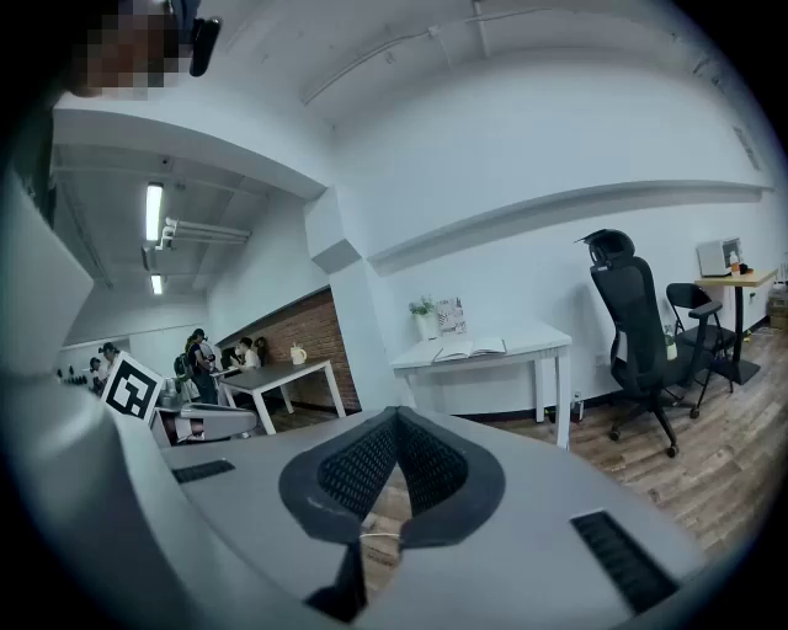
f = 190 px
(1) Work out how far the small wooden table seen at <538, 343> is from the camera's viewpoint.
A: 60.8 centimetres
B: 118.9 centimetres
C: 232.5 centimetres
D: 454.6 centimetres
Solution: A
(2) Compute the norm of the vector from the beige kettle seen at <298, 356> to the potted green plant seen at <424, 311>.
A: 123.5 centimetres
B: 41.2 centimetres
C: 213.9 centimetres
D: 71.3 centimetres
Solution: A
